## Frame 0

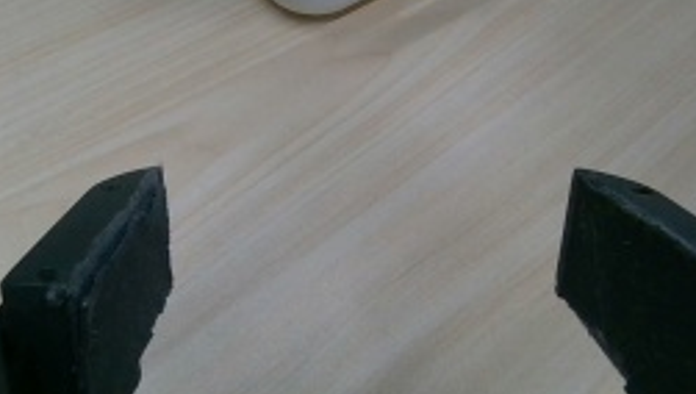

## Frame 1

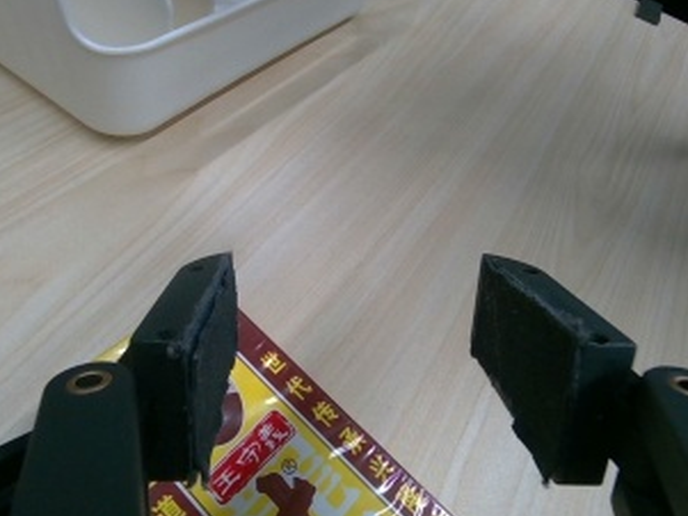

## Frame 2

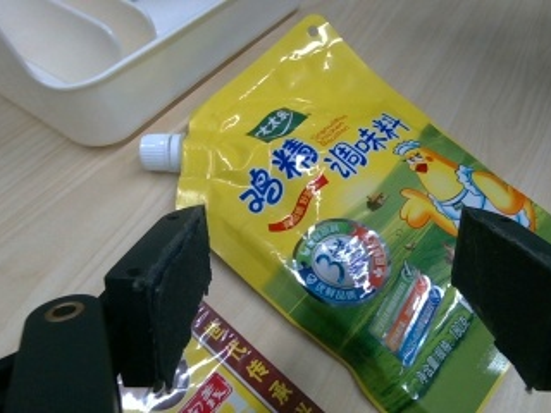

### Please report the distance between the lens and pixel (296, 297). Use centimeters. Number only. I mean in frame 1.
19.6

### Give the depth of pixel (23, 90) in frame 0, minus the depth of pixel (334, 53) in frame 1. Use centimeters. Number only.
-8.5

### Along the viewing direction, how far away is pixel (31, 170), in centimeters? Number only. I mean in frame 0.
19.9

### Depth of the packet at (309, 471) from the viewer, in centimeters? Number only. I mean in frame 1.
13.6

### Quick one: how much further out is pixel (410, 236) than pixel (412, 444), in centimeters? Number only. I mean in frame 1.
5.6

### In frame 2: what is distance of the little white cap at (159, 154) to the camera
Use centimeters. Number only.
19.7

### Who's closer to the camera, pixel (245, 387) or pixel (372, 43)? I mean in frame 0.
pixel (245, 387)

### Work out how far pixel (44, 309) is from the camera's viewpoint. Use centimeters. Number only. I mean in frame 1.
16.6

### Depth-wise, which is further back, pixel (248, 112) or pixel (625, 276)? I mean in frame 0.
pixel (248, 112)

